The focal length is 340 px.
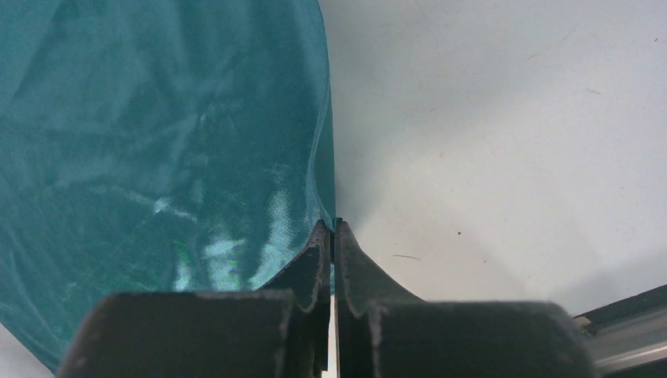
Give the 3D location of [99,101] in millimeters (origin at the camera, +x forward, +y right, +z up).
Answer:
(213, -150, 55)

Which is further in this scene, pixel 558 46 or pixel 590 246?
pixel 590 246

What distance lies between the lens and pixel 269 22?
0.165 meters

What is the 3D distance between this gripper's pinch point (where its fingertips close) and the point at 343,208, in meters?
0.047

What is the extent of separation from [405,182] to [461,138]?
0.116 ft

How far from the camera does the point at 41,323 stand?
329 mm

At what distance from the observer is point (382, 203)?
188mm

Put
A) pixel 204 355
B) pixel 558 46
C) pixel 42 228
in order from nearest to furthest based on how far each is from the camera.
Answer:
pixel 204 355 < pixel 558 46 < pixel 42 228

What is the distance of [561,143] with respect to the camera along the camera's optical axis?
15.3cm

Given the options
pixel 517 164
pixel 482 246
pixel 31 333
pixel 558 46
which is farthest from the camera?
pixel 31 333

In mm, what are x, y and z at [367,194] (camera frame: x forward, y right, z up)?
(189, 17, -3)

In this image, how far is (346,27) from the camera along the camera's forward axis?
0.523 ft

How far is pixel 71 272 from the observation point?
0.288 metres

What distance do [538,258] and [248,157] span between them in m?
0.167

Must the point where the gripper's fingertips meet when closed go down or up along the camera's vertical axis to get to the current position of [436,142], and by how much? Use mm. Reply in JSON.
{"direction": "up", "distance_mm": 40}

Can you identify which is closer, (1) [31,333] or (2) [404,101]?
(2) [404,101]

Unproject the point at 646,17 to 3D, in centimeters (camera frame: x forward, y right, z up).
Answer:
(12.9, 11.9, 6.6)

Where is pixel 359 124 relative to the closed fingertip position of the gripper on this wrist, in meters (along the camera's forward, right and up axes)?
(0.026, 0.013, 0.050)

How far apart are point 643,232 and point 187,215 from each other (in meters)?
0.256

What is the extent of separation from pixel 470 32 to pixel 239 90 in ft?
0.385

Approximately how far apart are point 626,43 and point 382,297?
0.480ft

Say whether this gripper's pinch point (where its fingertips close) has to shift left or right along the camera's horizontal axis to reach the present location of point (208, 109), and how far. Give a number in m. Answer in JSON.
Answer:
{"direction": "left", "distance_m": 0.071}

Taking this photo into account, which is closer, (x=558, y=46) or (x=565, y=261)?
(x=558, y=46)

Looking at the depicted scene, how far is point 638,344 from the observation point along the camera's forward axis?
6.99 inches

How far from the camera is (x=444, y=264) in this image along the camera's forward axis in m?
0.192

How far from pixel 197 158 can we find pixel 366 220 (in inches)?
4.30

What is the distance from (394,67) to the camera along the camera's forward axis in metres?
0.160
